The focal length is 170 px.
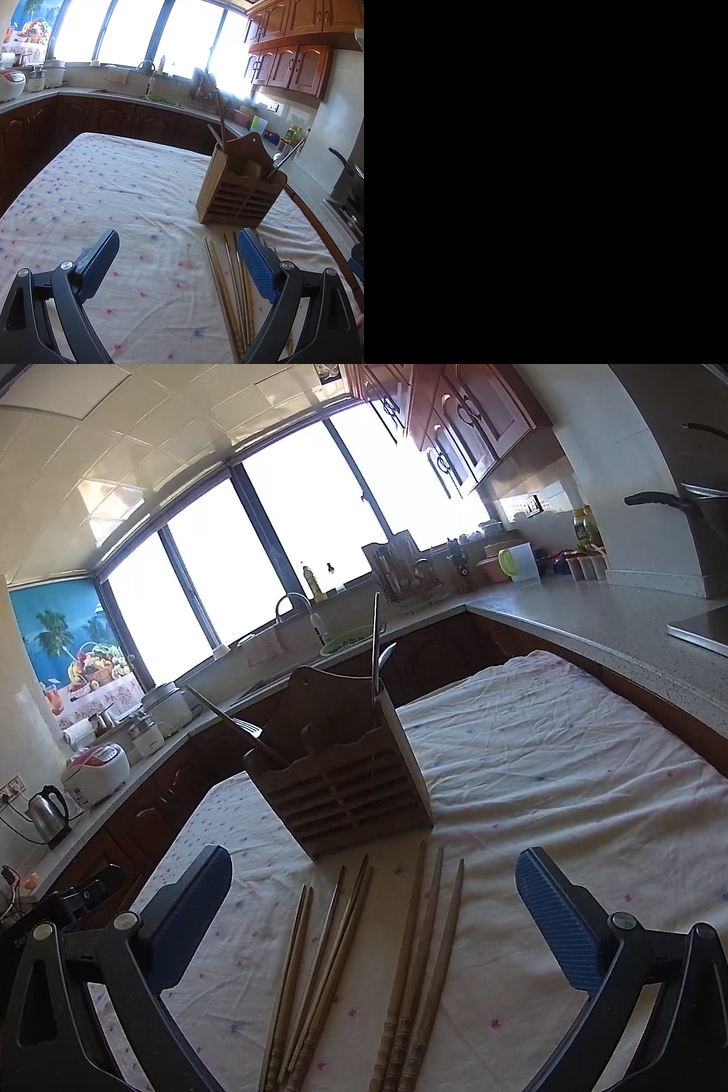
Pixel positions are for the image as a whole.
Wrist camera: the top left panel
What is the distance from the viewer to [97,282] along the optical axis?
0.072 m

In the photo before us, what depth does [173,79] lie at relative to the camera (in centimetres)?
152.4

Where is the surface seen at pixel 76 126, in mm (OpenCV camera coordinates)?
(-844, -447, 1156)

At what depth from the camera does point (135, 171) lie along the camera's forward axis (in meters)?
0.407

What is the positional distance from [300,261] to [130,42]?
7.263ft

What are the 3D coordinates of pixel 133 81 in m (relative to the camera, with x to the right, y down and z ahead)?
(-0.480, -1.009, 1.482)

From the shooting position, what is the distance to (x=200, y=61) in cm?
158.7

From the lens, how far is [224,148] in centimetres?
27.8

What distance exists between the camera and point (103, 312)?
137 mm

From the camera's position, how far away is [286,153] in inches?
40.60

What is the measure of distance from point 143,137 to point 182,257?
1183 millimetres

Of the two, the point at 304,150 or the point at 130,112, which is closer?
the point at 304,150

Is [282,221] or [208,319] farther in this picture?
[282,221]

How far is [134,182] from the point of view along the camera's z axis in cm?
36.6

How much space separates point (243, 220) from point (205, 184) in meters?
0.110

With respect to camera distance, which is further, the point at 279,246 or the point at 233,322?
the point at 279,246

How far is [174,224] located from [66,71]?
203.2 cm

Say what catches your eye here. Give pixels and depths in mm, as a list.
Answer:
- slatted brown wooden utensil holder (238,196): 295 mm
- white cloth-covered table (95,196): 293 mm
